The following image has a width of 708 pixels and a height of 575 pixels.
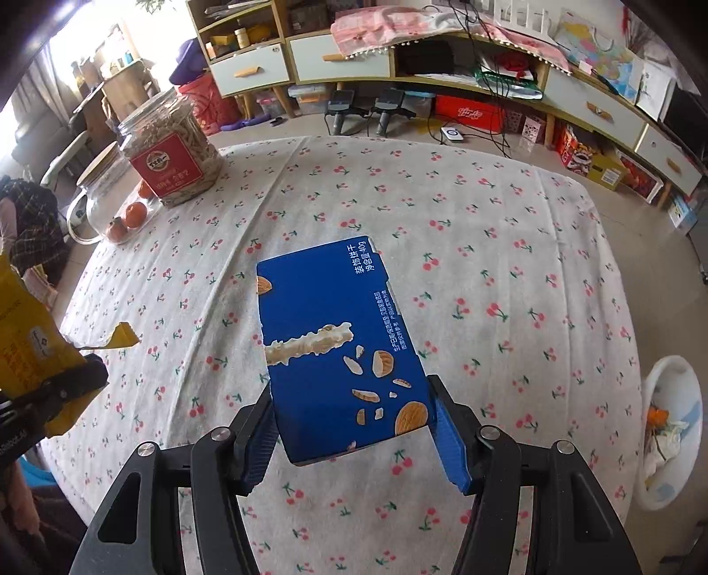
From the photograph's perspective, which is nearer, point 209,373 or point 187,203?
point 209,373

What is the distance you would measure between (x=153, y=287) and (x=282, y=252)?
154mm

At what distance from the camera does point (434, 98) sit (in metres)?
0.775

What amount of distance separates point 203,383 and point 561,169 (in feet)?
3.892

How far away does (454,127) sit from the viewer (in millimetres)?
816

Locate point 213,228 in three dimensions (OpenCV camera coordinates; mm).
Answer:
(-152, -89, 252)

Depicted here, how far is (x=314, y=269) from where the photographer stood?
0.395 feet

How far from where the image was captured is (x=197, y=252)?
9.48 inches

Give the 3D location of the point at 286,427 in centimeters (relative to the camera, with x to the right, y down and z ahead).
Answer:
(-2.6, 4.4, 9.4)

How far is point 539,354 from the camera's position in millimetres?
168

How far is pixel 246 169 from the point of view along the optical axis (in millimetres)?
290

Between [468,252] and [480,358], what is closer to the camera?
[480,358]

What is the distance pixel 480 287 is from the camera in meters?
0.196

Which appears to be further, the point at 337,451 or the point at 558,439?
the point at 558,439

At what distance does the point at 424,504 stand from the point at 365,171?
302 mm

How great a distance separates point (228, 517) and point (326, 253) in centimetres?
11.0

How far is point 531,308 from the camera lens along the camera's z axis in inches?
7.21

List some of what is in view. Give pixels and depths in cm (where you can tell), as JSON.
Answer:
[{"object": "white bin", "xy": [673, 425]}, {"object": "desk", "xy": [509, 247], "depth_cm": 20.7}]
